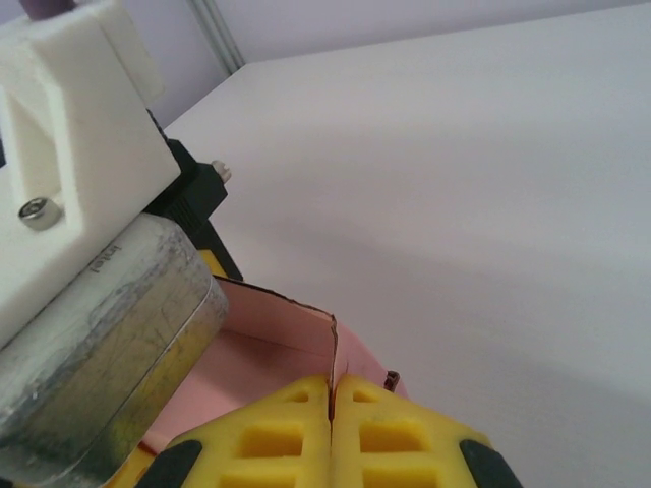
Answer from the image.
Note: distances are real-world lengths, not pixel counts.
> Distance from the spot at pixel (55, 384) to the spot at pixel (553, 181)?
about 300 millimeters
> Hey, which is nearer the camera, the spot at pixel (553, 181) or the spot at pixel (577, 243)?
the spot at pixel (577, 243)
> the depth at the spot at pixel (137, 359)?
about 62 millimeters
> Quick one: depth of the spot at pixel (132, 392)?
about 62 millimeters
